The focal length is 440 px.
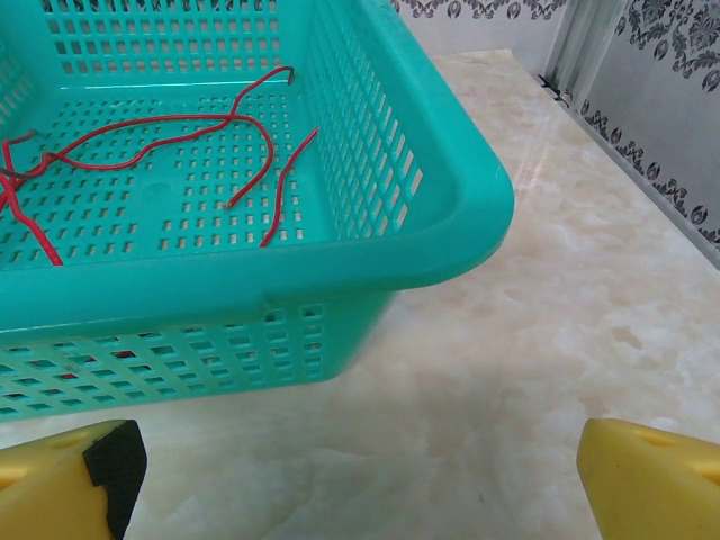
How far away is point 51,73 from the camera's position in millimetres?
325

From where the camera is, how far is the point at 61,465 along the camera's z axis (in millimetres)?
71

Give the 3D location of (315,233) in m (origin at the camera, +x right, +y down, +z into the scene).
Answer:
(-0.024, -0.022, 0.241)

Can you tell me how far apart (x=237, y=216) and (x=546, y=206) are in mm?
188

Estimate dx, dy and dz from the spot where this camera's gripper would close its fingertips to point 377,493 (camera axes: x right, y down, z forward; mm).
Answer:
(5, 42, 63)

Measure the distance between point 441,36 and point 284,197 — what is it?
0.920 ft

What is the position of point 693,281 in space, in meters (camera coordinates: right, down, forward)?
(0.181, 0.004, 0.237)

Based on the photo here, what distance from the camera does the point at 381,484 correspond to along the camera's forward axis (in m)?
0.159

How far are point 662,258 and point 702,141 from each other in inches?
5.99

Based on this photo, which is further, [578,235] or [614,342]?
[578,235]

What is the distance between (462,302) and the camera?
22.0 centimetres

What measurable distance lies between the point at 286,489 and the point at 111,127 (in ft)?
0.898

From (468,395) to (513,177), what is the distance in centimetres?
17.3

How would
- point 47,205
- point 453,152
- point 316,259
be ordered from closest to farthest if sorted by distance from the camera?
point 316,259 < point 453,152 < point 47,205

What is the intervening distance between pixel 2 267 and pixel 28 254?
0.47 inches

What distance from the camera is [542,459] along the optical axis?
0.167m

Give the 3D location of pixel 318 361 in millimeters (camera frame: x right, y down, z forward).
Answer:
(-15, 31, 160)

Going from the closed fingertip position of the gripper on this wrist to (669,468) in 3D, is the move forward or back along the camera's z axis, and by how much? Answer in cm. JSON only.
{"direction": "back", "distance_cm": 2.4}

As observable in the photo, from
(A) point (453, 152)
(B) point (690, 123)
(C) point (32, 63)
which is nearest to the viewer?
(A) point (453, 152)

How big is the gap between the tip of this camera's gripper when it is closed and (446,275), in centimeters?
3.9

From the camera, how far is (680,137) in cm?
35.1

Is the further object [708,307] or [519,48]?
[519,48]

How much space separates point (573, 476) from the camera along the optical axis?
0.164m

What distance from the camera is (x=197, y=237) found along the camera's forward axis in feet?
0.788

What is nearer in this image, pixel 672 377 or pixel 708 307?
pixel 672 377

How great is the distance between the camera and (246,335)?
12.6cm

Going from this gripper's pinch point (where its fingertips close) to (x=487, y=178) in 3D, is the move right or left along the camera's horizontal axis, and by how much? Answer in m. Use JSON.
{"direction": "right", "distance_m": 0.032}
